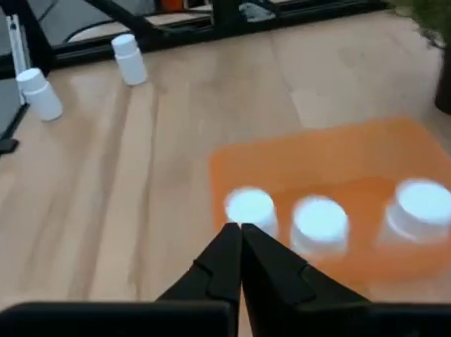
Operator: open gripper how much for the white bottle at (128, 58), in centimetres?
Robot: 3.9 cm.
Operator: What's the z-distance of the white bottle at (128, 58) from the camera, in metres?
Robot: 0.500 m.
